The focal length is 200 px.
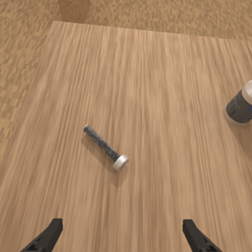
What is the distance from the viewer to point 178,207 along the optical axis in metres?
0.328

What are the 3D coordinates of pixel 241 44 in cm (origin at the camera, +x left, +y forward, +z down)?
(-32.2, 54.9, -22.9)

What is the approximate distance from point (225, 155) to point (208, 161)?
0.039 meters

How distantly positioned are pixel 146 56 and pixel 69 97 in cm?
21.8

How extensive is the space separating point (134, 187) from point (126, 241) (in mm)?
82

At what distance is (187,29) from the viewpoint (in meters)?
1.719

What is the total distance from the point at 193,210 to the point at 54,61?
42.7cm

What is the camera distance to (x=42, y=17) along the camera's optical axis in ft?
5.380

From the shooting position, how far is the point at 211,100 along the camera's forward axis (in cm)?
44.4

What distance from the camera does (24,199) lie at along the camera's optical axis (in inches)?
12.42

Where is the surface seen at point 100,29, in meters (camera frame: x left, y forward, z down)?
(0.070, 0.530, -0.259)

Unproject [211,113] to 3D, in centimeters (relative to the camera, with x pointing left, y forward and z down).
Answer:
(-18.6, 42.6, -2.6)

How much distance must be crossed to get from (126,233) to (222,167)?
0.211 metres

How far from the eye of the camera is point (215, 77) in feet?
1.573

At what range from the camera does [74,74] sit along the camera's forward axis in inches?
17.65

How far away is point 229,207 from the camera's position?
334 mm

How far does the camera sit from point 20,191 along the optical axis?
321mm

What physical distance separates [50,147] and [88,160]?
0.073 metres
